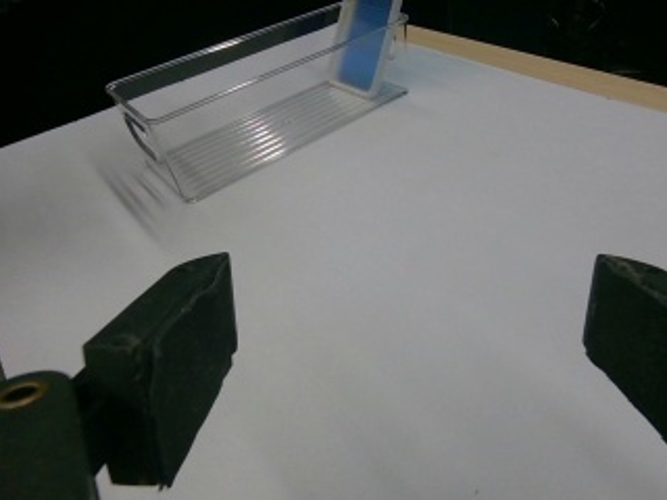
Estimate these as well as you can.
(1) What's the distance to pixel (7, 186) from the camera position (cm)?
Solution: 43.1 cm
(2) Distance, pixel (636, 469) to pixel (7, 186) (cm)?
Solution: 51.2 cm
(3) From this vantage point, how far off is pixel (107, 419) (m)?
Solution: 0.067 m
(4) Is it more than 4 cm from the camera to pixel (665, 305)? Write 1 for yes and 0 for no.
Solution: 1
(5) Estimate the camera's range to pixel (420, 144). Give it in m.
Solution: 0.382 m
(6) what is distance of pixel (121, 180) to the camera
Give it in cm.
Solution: 41.1 cm
